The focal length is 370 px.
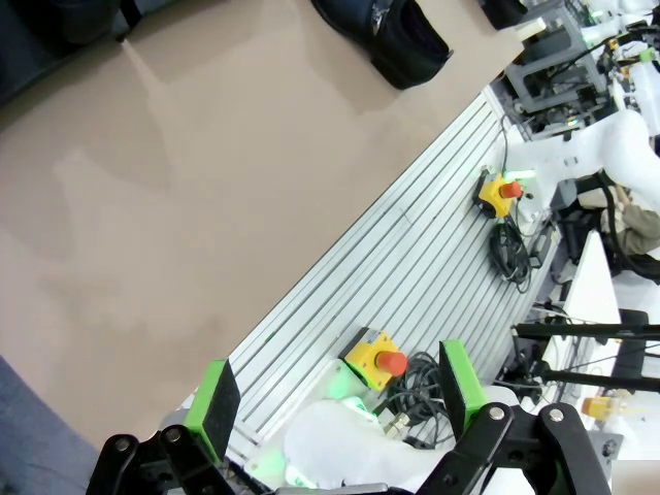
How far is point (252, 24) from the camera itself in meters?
0.41

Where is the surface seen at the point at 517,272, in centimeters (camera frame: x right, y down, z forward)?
(46.9, 4.8, 86.4)

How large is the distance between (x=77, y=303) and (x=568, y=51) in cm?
270.2

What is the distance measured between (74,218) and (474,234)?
785mm

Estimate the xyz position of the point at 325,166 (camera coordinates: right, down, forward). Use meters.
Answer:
(-0.007, -0.109, 0.460)

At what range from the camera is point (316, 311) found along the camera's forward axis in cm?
60.2

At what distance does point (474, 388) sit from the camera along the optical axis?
106mm

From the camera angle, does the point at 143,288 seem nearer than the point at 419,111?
Yes

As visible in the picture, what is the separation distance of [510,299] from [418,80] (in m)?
0.65

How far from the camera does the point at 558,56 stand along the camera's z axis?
1890 mm

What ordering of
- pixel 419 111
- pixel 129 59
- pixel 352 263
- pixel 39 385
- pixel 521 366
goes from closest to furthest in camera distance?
pixel 39 385 → pixel 129 59 → pixel 419 111 → pixel 352 263 → pixel 521 366

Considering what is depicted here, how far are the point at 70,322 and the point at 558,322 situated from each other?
1070 millimetres

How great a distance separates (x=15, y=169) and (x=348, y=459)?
0.52m

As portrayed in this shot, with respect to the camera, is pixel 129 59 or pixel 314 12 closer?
pixel 129 59

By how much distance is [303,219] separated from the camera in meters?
0.44

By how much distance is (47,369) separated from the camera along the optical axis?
280mm

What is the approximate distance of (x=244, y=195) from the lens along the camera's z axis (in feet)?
1.32

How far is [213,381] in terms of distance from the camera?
121 millimetres

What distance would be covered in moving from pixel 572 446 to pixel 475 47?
2.651 ft

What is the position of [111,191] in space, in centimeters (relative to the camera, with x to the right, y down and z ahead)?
(-21.8, -6.2, 32.5)

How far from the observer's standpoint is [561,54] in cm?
187.4

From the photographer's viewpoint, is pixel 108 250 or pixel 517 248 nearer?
pixel 108 250

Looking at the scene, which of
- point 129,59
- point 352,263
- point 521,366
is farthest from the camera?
point 521,366
